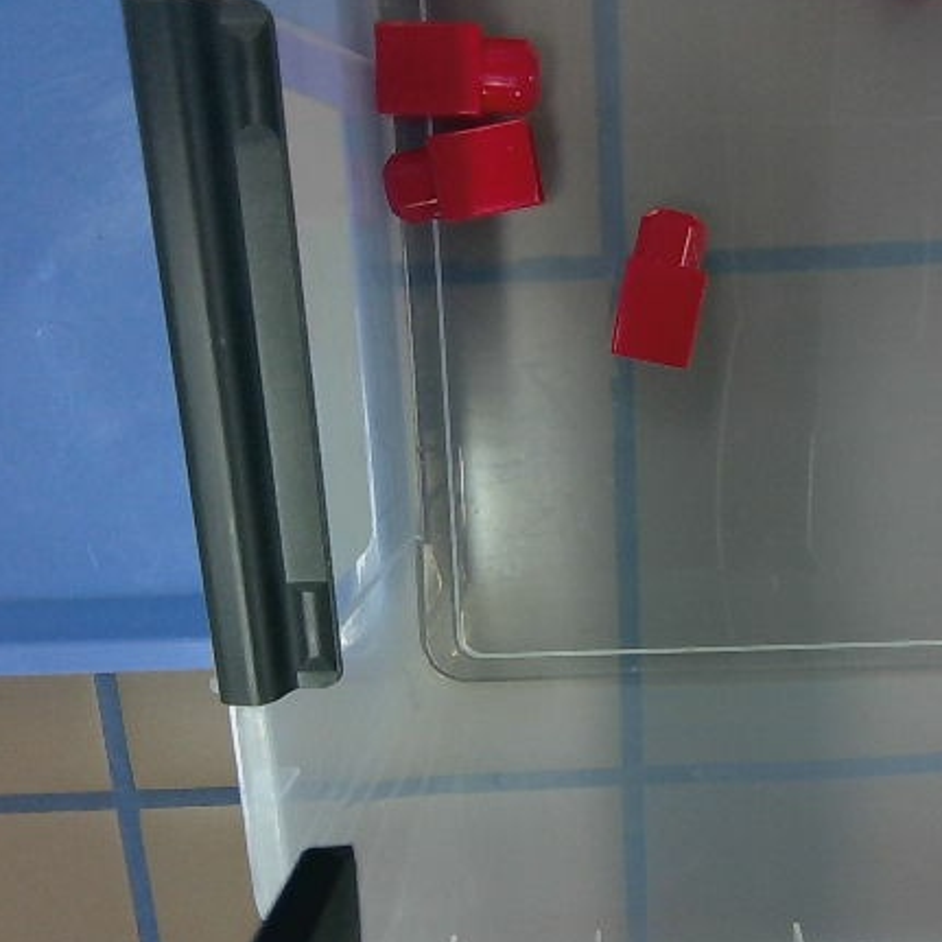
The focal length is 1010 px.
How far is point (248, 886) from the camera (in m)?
0.487
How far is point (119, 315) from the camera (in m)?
0.415
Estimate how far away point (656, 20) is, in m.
0.390
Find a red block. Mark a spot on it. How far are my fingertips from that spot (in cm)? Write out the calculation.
Where the fingertips would meet: at (661, 863), depth: about 16.0 cm
Red block: at (661, 289), depth: about 37.9 cm
Ahead = object depth - fingertip depth = 37.9 - 16.0 = 21.9 cm
Right of the fingertips: about 1.7 cm
Down from the fingertips: about -13.6 cm
Distance = sqrt(ahead^2 + right^2 + down^2) = sqrt(21.9^2 + 1.7^2 + (-13.6)^2) = 25.8 cm
